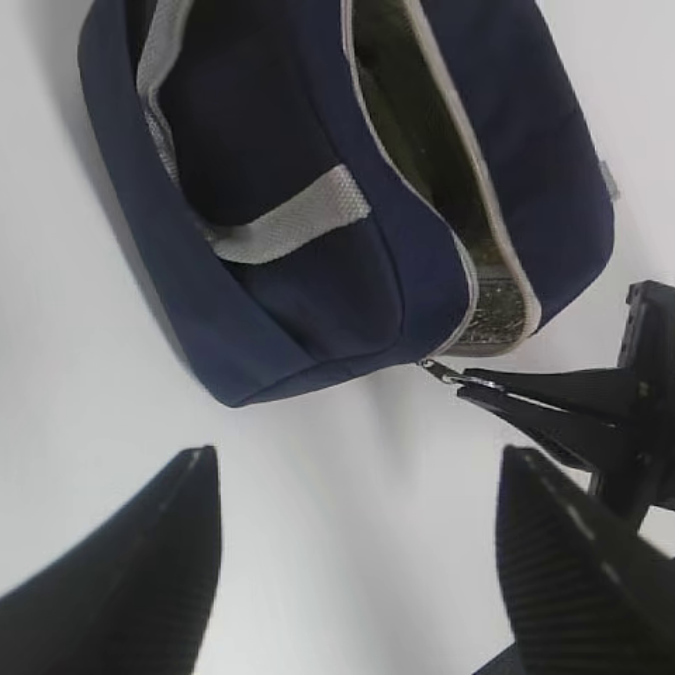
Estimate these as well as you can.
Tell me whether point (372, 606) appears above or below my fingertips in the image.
Below.
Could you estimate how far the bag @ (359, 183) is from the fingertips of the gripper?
About 0.155 metres.
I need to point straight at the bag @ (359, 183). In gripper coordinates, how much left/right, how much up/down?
Right 0.005 metres; up 0.030 metres.
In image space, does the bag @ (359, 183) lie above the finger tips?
Yes.
